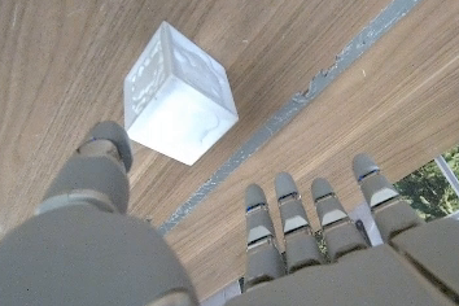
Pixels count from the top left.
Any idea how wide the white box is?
2.9 in
